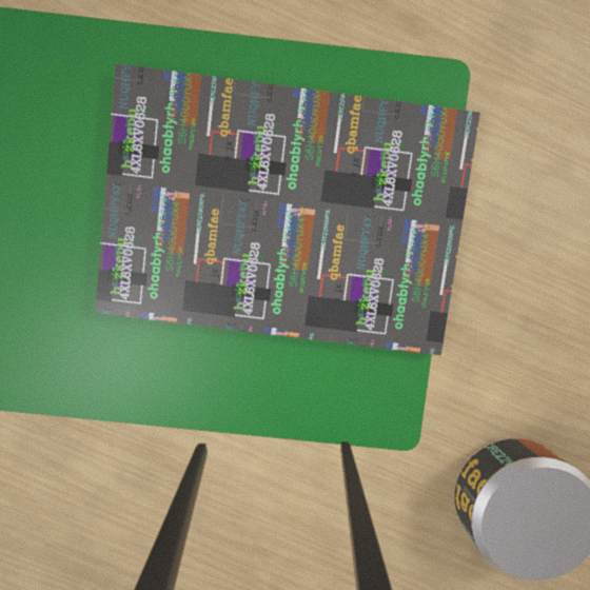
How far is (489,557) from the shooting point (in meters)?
0.237

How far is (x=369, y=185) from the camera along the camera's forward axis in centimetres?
24.0

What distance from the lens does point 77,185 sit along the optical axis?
0.249 m

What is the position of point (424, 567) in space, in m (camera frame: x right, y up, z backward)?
(0.097, -0.205, -0.273)

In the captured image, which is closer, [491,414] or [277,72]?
[277,72]

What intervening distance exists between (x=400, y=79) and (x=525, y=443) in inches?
10.39

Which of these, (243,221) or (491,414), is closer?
(243,221)

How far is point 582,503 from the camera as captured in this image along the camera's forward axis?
0.763 ft

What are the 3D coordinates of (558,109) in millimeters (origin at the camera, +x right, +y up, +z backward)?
(179, 126, -247)

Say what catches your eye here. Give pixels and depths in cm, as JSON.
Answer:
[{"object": "book", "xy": [282, 210], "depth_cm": 24.1}, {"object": "can", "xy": [525, 509], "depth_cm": 23.3}]

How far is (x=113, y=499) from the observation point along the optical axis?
0.878ft

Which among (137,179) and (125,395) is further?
(125,395)

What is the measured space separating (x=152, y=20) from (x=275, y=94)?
0.320 ft

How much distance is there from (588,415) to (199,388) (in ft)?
0.926

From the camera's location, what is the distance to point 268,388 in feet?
0.857

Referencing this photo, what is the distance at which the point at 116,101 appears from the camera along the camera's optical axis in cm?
23.5

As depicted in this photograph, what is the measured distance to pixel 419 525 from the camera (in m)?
0.271
